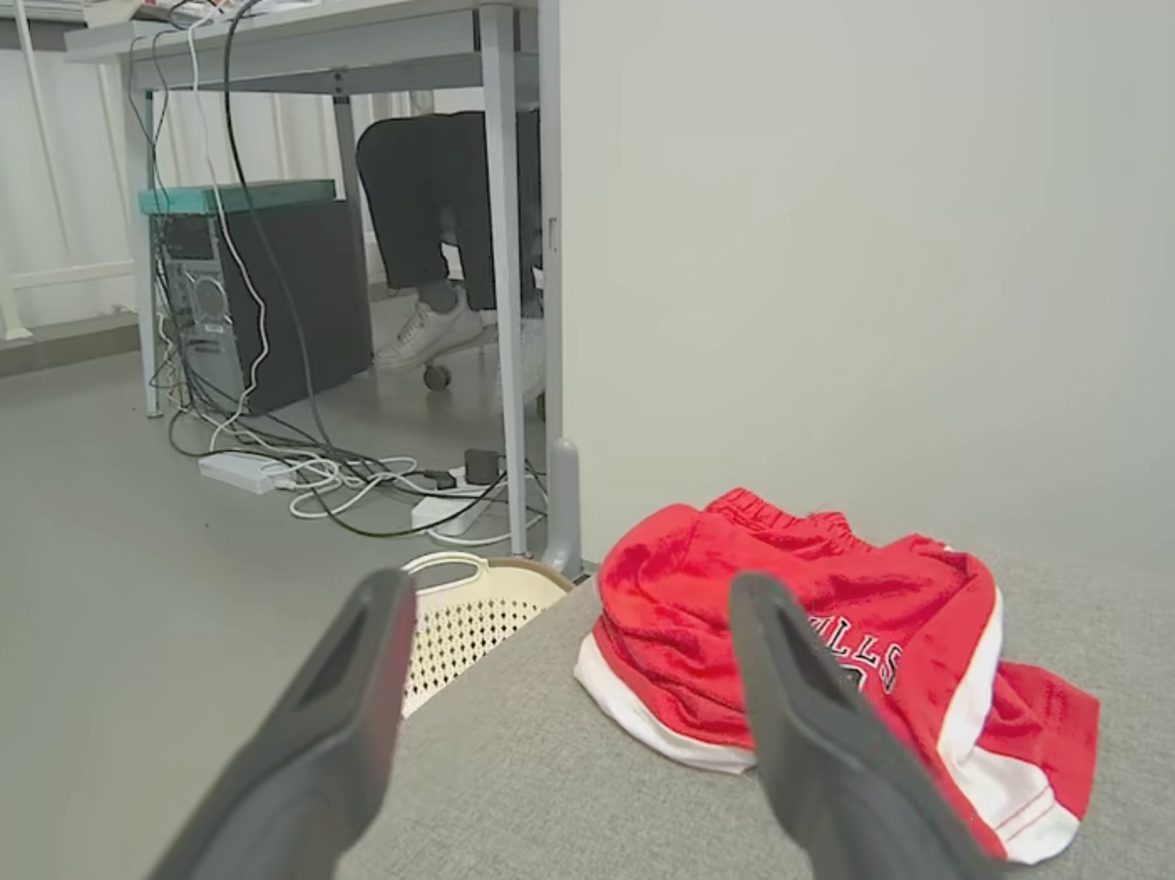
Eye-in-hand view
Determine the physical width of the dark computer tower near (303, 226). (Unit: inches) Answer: roughly 18.4 in
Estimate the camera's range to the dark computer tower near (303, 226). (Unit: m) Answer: roughly 1.840 m
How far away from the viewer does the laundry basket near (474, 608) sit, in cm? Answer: roughly 94.9 cm
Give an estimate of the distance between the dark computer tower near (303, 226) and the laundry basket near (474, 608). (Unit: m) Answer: roughly 1.302 m
